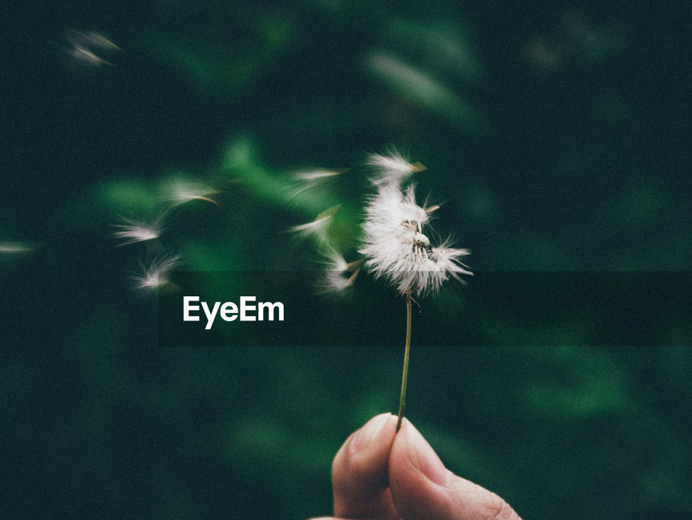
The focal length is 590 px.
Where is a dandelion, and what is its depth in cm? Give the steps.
Location: (405, 245)
Endpoints: (392, 153), (399, 427)
Apparent size = √((399 − 392)² + (427 − 153)²) = 274 px
Real size ≈ 6.0 cm
Distance = focal length × real size ÷ apparent size = 590 × 6.0 ÷ 274 = 12.9 cm
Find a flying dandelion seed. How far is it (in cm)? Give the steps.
Location: (312, 180)
Endpoints: (290, 193), (346, 169)
Apparent size = √((346 − 290)² + (193 − 169)²) = 61 px
Real size ≈ 1.6 cm
Distance = focal length × real size ÷ apparent size = 590 × 1.6 ÷ 61 = 15.5 cm
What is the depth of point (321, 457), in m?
0.163
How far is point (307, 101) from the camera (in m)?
0.161
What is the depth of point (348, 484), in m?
0.139
